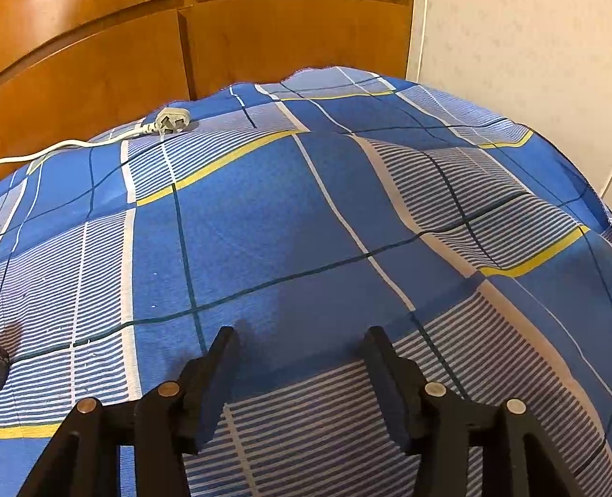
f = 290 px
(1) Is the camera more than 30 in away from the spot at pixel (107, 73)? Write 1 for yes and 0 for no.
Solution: 0
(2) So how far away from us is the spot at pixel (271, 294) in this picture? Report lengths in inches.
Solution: 5.5 in
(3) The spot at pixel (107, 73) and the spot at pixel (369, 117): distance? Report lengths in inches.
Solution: 13.9 in
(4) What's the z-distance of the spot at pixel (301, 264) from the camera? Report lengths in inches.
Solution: 6.0 in
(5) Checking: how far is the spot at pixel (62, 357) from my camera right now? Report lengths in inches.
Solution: 4.2 in
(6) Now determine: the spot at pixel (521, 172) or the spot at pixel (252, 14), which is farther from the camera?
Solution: The spot at pixel (252, 14)
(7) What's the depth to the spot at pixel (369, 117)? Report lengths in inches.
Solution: 11.6 in
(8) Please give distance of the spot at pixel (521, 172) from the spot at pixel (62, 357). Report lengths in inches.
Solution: 16.2 in
